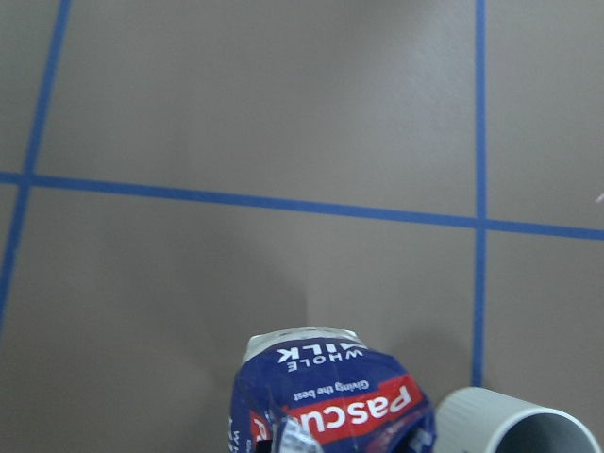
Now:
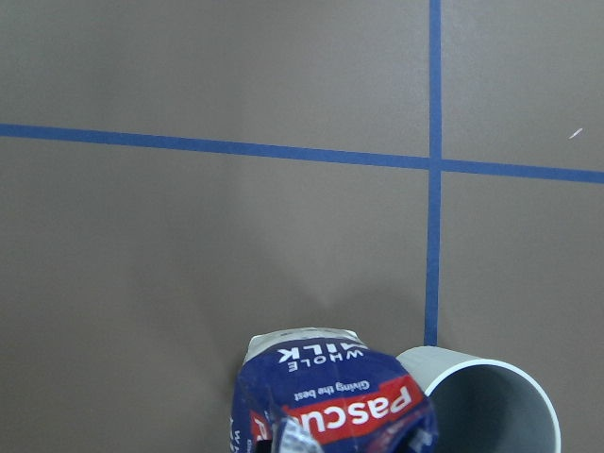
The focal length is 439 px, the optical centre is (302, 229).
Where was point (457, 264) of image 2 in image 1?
[499, 314]
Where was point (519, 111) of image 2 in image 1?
[553, 179]
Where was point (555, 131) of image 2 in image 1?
[583, 197]
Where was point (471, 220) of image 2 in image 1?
[512, 275]
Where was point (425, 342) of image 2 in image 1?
[471, 385]
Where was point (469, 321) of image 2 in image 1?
[510, 365]
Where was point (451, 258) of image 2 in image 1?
[495, 308]
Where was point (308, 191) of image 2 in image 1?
[370, 245]
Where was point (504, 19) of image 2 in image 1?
[540, 96]
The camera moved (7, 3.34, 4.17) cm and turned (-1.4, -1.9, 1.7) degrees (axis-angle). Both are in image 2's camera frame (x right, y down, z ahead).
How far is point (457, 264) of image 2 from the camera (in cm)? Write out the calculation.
Same point in image 1: (499, 314)
Lens distortion: small
Without the rotation = (499, 314) rotated by (1.4, 1.9, -1.7) degrees = (518, 298)
Parallax in x = 518 - 457 = 61 px
Pixels from centre = 518 - 302 = 216 px
Depth = (focal length * move right - pixels from centre * move ahead) / parallax = (439 * 7 - 216 * 4.17) / 61 = (3073 - 900.72) / 61 = 2172.28 / 61 = 35.6 cm
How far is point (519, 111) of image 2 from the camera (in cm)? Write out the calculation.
Same point in image 1: (553, 179)
Lens distortion: small
Without the rotation = (553, 179) rotated by (1.4, 1.9, -1.7) degrees = (572, 159)
Parallax in x = 572 - 519 = 53 px
Pixels from centre = 572 - 302 = 270 px
Depth = (focal length * move right - pixels from centre * move ahead) / parallax = (439 * 7 - 270 * 4.17) / 53 = (3073 - 1125.9) / 53 = 1947.1 / 53 = 36.7 cm
